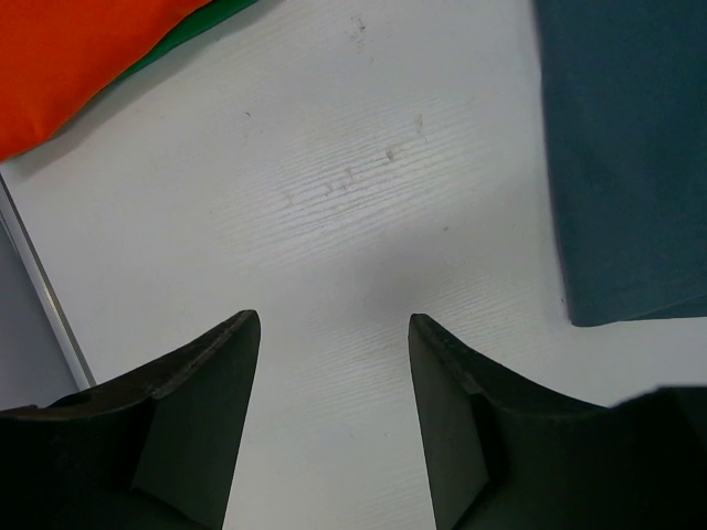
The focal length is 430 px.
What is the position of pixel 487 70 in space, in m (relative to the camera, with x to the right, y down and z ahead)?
(0.090, -0.131, 0.278)

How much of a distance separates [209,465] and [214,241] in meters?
0.234

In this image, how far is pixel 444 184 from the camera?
0.955ft

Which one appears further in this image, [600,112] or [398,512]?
[398,512]

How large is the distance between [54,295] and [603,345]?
41.4cm

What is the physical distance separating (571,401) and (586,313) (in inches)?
9.47

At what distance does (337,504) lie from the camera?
332 mm

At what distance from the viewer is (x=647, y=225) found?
0.901ft

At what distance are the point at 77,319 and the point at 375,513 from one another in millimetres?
276

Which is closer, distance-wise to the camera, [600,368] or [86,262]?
[600,368]

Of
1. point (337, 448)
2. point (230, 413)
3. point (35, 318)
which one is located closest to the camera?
point (230, 413)

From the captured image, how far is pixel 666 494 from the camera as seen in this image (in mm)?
36

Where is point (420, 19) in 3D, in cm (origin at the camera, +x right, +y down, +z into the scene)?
(4.7, -16.4, 27.8)

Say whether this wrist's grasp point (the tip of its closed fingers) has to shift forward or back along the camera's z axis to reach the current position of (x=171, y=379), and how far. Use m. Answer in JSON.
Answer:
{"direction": "back", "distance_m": 0.062}

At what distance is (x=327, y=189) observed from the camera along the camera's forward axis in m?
0.300

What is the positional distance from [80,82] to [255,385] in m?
0.235

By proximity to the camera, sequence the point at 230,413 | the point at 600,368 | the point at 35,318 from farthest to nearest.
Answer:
the point at 35,318
the point at 600,368
the point at 230,413

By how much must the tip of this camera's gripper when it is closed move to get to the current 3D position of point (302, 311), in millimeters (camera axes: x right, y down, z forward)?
(-28, 12, 165)

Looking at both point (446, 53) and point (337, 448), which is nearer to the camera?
point (446, 53)

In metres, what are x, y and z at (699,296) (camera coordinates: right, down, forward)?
(0.227, 0.016, 0.276)

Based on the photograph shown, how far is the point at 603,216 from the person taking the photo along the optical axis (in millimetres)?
277

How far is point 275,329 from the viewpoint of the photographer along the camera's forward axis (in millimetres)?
318

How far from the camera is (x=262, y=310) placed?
31.8 centimetres

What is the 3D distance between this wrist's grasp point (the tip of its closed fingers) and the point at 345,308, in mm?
161

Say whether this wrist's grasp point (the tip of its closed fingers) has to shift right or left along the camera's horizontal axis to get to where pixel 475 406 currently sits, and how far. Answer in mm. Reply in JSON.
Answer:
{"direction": "right", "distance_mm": 27}

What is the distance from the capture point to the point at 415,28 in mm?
279

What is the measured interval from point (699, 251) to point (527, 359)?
0.417 feet
